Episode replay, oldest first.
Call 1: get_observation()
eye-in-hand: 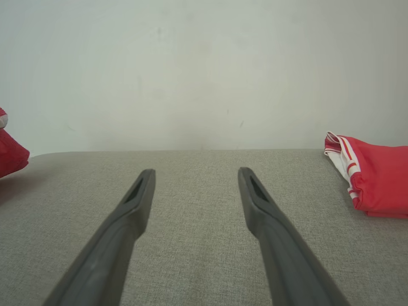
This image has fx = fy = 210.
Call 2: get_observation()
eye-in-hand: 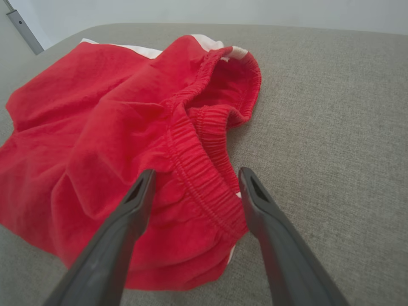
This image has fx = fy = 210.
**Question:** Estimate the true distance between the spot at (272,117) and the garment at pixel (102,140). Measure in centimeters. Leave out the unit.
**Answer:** 13.2

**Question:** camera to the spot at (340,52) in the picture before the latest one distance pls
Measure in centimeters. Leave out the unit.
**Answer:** 41.8

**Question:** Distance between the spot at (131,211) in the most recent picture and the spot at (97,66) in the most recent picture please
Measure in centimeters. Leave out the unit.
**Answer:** 24.6

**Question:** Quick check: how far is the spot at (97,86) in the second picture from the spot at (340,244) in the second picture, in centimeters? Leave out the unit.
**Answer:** 26.9

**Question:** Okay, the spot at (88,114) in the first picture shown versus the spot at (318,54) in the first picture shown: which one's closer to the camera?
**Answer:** spot at (318,54) in the first picture shown

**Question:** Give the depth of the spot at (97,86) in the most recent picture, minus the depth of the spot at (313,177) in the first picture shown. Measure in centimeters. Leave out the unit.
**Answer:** -3.6

